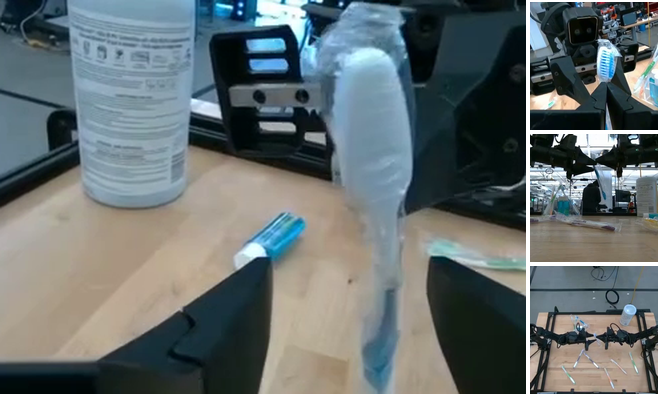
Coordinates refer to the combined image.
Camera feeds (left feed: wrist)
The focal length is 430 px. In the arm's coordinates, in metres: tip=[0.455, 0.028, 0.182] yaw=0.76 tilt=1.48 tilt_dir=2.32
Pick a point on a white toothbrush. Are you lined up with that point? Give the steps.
White toothbrush: pixel (370, 127)
Spot straight below the gripper: (348, 270)
Error right in the picture ≈ -0.003 m
Error up in the picture ≈ -0.005 m, after correcting for the viewing angle (in raw pixels, the point is above the landing spot)
Picture right, in the arm's axes = (cos(yaw), sin(yaw)) = (cos(0.76), sin(0.76)) = (0.725, 0.689)
Picture up, in the arm's axes = (-sin(yaw), cos(yaw)) = (-0.689, 0.725)
Move = error right * picture right + error up * picture up = -0.003 * (0.725, 0.689) + (-0.005) * (-0.689, 0.725) = (0.001, -0.006) m
Goal = tip + move = (0.455, 0.028) + (0.001, -0.006) = (0.456, 0.022) m
Distance to move = sqrt(0.001^2 + (-0.006)^2) = 0.006 m
Lined up (within 0.02 m)? 0.006 < 0.02, so yes
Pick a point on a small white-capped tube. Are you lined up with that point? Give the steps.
Small white-capped tube: pixel (271, 237)
Spot straight below the gripper: (348, 270)
Error right in the picture ≈ -0.021 m
Error up in the picture ≈ 0.255 m
Picture right, in the arm's axes = (cos(yaw), sin(yaw)) = (cos(0.76), sin(0.76)) = (0.725, 0.689)
Picture up, in the arm's axes = (-sin(yaw), cos(yaw)) = (-0.689, 0.725)
Move = error right * picture right + error up * picture up = -0.021 * (0.725, 0.689) + 0.255 * (-0.689, 0.725) = (-0.191, 0.170) m
Goal = tip + move = (0.455, 0.028) + (-0.191, 0.170) = (0.264, 0.198) m
Distance to move = sqrt((-0.191)^2 + 0.170^2) = 0.256 m
Lined up (within 0.02 m)? 0.256 >= 0.02, so no
